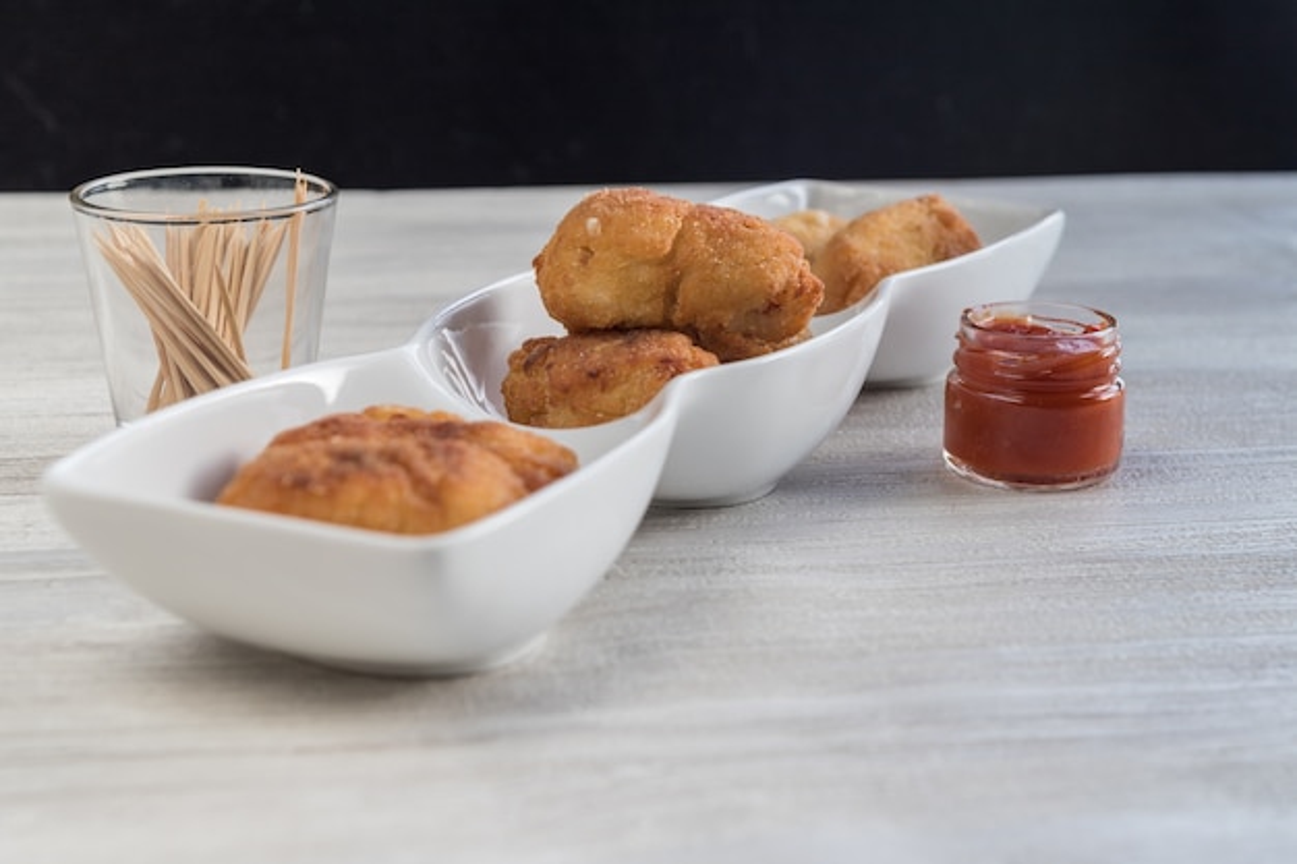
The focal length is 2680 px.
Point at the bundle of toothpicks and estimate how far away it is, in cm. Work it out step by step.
Location: (204, 293)
Edge pixels: (150, 409), (299, 173)
Size in pixels = √((299 − 150)² + (409 − 173)²) = 279 px
True size ≈ 6.5 cm
Distance = focal length × true size ÷ size in pixels = 2680 × 6.5 ÷ 279 = 62.4 cm
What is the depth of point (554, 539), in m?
0.506
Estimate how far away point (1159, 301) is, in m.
0.802
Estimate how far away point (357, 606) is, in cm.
49.3
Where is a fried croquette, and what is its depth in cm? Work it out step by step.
Location: (396, 469)
Edge pixels: (222, 490), (574, 461)
Size in pixels = √((574 − 222)² + (490 − 461)²) = 353 px
True size ≈ 6.7 cm
Distance = focal length × true size ÷ size in pixels = 2680 × 6.7 ÷ 353 = 50.9 cm
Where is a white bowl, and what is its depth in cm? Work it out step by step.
Location: (525, 537)
Edge pixels: (110, 570), (1047, 255)
Size in pixels = √((1047 − 110)² + (570 − 255)²) = 989 px
True size ≈ 19.1 cm
Distance = focal length × true size ÷ size in pixels = 2680 × 19.1 ÷ 989 = 51.8 cm
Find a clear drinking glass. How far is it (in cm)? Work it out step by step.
Location: (204, 276)
Edge pixels: (100, 336), (336, 199)
Size in pixels = √((336 − 100)² + (336 − 199)²) = 273 px
True size ≈ 6.4 cm
Distance = focal length × true size ÷ size in pixels = 2680 × 6.4 ÷ 273 = 62.8 cm
